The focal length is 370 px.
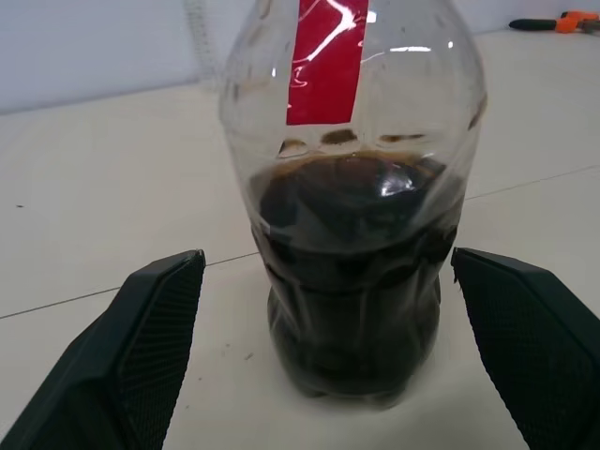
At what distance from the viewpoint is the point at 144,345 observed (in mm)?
66

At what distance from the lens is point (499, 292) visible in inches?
3.20

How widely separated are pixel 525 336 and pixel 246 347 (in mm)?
108

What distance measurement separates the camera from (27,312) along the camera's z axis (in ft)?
0.664

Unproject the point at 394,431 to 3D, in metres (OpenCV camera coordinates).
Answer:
(0.032, 0.071, 0.125)

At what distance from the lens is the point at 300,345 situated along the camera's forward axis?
0.402 ft

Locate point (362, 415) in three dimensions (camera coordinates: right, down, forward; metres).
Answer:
(0.022, 0.068, 0.132)

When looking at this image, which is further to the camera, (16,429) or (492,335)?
(492,335)

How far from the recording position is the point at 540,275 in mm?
74

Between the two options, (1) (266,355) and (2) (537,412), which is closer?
(2) (537,412)

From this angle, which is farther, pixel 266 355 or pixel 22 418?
pixel 266 355

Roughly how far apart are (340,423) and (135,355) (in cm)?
9.4

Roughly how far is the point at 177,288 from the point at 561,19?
74.1cm

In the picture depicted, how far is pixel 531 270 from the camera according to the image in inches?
2.98

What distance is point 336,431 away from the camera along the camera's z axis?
12.9 cm

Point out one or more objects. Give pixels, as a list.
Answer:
- drink (356,272)

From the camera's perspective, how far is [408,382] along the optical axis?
5.37 inches

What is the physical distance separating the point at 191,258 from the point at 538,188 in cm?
24.0
